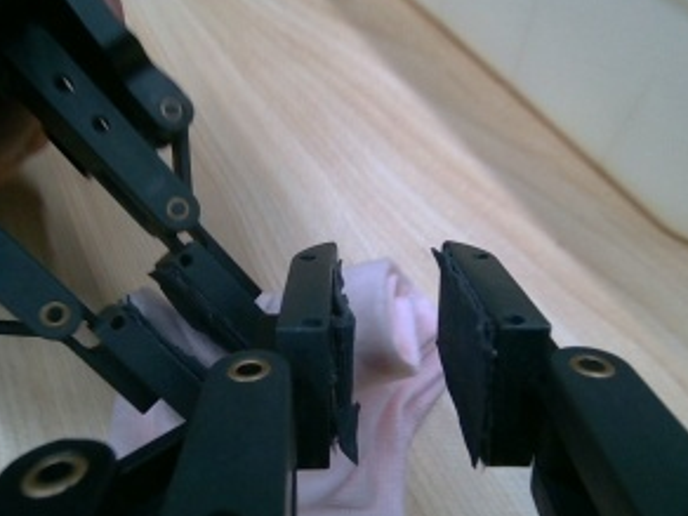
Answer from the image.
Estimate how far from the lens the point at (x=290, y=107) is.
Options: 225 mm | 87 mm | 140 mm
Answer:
225 mm
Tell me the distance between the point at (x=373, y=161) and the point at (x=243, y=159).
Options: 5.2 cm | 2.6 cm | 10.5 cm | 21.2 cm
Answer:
5.2 cm
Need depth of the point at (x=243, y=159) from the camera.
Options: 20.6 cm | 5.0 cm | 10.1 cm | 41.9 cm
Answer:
20.6 cm
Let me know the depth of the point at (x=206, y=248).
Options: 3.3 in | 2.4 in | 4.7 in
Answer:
4.7 in
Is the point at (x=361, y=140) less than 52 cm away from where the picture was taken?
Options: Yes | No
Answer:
Yes
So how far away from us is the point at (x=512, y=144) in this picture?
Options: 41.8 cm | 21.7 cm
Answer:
21.7 cm
